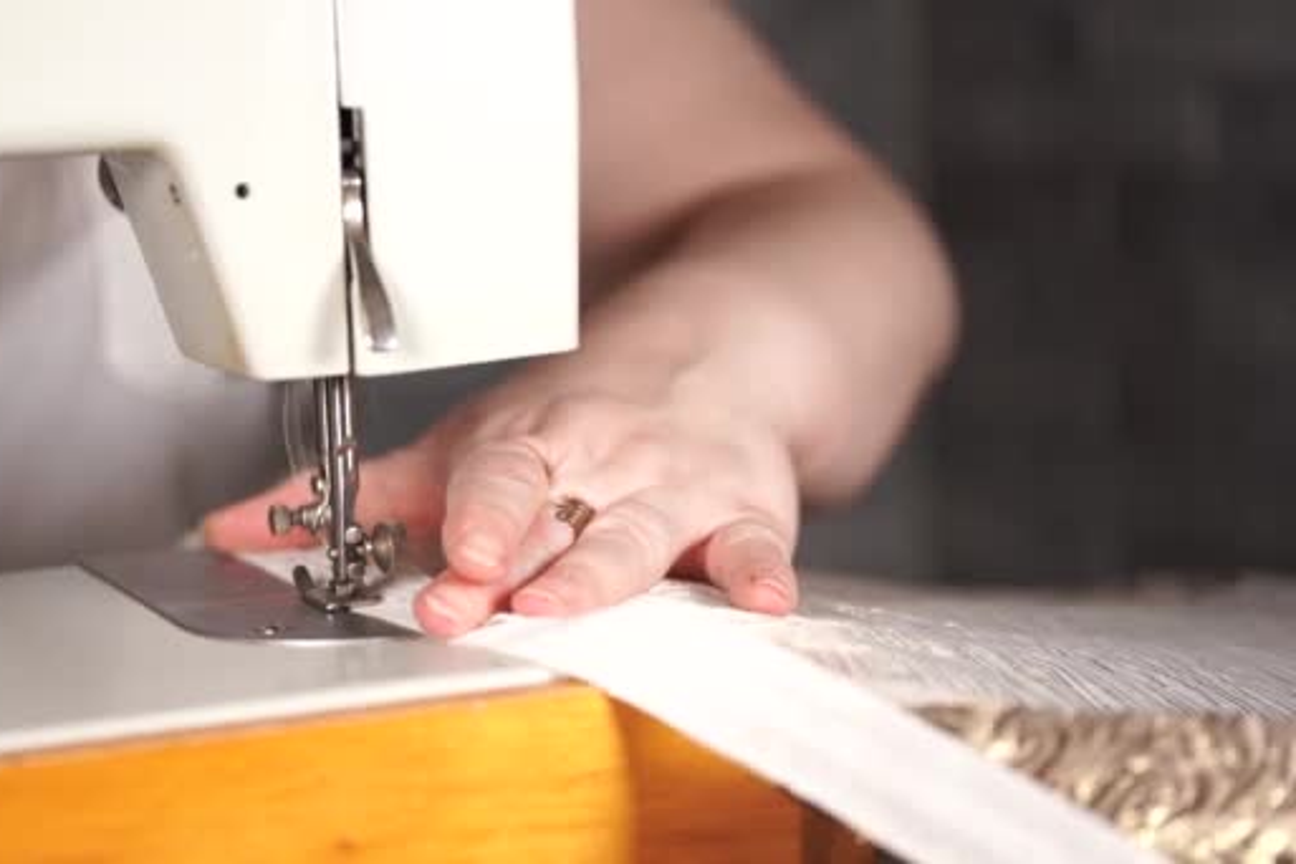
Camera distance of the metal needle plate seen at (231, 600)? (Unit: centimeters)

Approximately 81 cm.

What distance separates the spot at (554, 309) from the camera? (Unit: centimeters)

About 78 cm from the camera.

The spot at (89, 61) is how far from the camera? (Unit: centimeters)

Its depth is about 73 cm.

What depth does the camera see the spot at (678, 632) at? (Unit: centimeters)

74 cm.

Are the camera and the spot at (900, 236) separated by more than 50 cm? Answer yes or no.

yes

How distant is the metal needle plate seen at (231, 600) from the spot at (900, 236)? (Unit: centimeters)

27 cm

